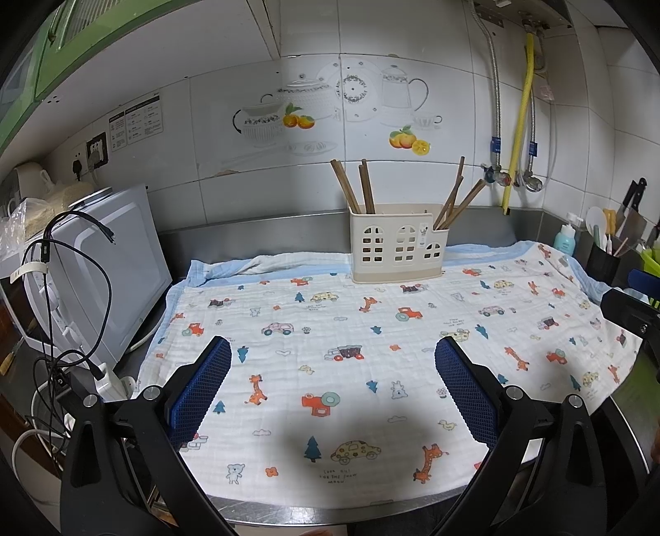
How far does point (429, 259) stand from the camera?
484 millimetres

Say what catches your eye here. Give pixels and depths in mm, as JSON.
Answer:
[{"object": "cartoon-print cloth", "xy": [371, 351], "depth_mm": 346}, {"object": "cream plastic utensil holder", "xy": [398, 249], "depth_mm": 464}, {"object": "white microwave", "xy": [127, 251], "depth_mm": 350}]

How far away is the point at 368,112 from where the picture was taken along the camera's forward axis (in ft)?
1.53

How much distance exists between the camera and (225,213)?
0.54m

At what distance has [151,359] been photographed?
298mm

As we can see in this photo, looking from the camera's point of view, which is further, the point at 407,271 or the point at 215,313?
the point at 407,271

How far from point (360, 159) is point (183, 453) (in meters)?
0.60

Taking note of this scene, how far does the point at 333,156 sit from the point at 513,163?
487 mm

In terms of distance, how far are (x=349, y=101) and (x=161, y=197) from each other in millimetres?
482

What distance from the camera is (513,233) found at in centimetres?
61.6

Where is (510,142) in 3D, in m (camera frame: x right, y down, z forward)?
(0.479, -0.335, 0.502)

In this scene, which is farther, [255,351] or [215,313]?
[215,313]

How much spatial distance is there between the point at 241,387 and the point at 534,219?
865 millimetres

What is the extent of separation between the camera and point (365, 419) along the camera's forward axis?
251mm

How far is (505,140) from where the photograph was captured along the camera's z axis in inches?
19.65

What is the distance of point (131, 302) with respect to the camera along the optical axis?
0.35 m

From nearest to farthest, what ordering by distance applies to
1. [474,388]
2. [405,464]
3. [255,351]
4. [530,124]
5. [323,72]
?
[474,388], [405,464], [255,351], [323,72], [530,124]

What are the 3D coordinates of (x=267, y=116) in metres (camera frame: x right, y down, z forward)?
(-0.135, -0.311, 0.448)
